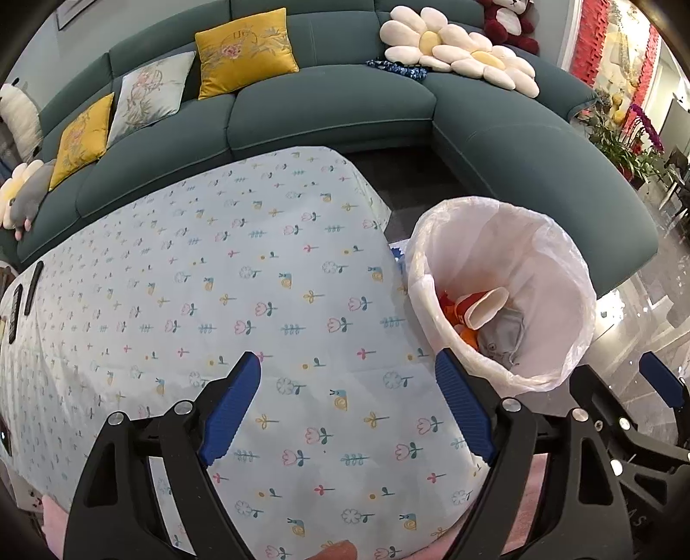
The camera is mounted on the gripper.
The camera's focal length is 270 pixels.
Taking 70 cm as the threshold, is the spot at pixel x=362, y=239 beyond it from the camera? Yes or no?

No

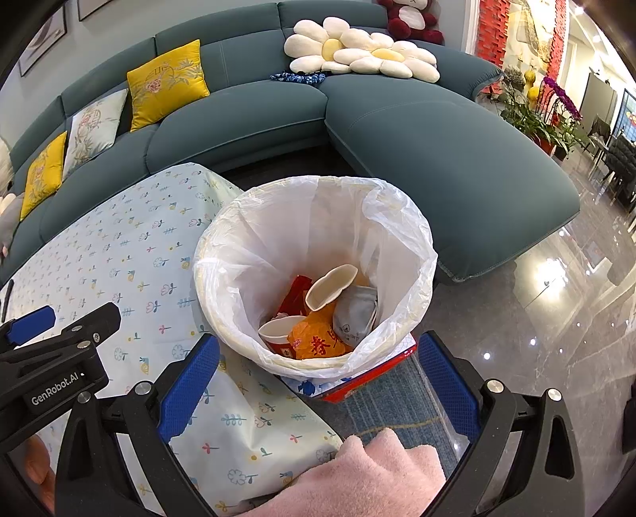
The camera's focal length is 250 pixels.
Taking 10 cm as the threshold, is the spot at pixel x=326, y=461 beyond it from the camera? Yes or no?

Yes

